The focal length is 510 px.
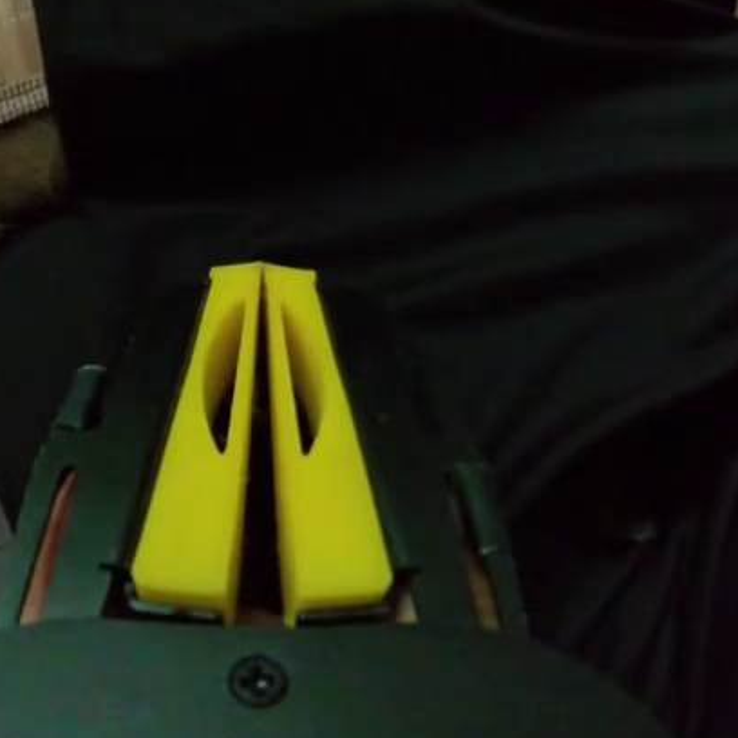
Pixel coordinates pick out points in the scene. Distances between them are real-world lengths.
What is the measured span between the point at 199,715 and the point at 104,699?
0.034 ft

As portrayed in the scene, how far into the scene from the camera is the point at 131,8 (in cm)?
16.4

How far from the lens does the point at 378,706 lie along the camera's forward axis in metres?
0.051

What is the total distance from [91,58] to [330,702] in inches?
8.70

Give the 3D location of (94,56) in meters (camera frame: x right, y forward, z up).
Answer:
(-0.107, 0.159, 0.125)

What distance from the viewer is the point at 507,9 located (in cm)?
24.2

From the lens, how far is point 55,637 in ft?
0.154

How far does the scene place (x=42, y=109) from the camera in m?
0.157

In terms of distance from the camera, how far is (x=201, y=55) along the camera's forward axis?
0.587 ft

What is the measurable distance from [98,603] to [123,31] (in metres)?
0.212

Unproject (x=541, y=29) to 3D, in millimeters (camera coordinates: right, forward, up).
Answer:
(113, 257, 194)

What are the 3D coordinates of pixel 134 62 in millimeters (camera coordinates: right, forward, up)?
(-92, 167, 124)

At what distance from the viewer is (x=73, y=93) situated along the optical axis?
0.525ft

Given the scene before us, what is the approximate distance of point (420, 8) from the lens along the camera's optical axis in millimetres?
219

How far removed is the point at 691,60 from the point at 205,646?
0.463m

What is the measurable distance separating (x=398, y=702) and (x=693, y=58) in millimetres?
457

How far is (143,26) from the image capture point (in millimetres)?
167
